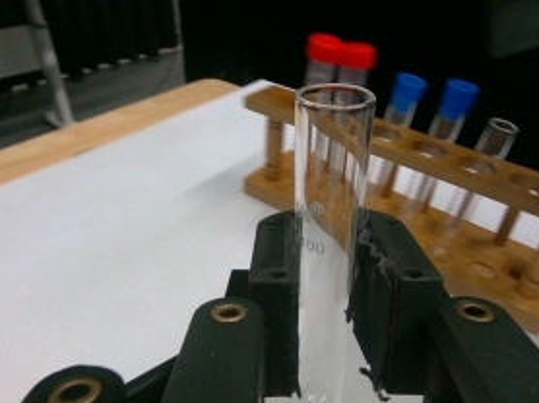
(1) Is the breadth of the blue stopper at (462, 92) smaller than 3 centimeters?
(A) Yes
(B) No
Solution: (A) Yes
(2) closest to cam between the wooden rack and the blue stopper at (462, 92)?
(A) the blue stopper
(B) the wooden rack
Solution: (A) the blue stopper
